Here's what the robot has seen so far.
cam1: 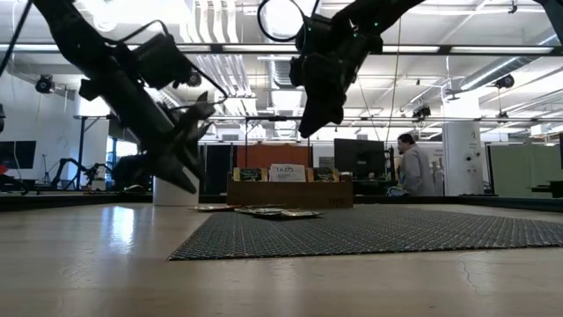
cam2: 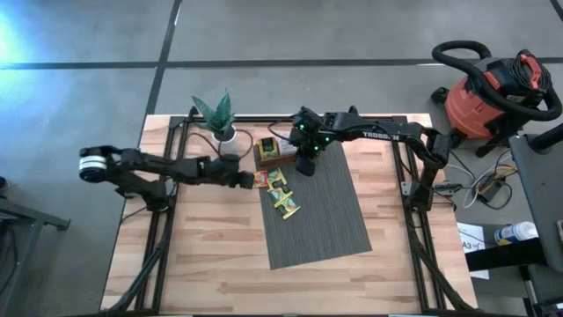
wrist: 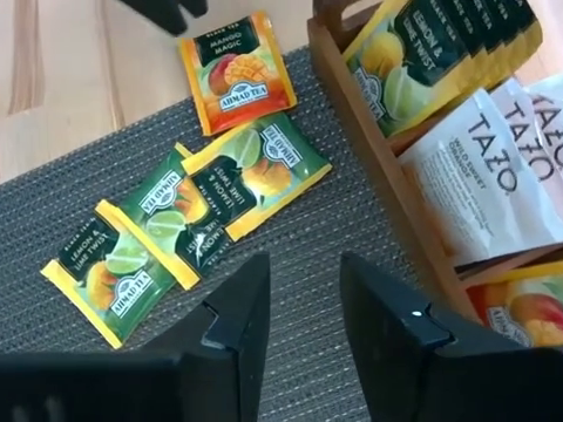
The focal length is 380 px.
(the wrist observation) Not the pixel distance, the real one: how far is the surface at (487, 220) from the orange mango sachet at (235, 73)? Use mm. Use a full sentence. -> distance from the surface at (487, 220) to the orange mango sachet at (235, 73) is roughly 179 millimetres
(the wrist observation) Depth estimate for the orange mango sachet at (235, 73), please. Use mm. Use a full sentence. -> The z-distance from the camera to the orange mango sachet at (235, 73) is 256 millimetres.
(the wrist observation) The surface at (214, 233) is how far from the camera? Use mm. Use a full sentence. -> The estimated depth of the surface at (214, 233) from the camera is 241 millimetres.
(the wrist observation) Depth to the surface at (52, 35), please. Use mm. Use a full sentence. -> The distance from the camera to the surface at (52, 35) is 288 millimetres.
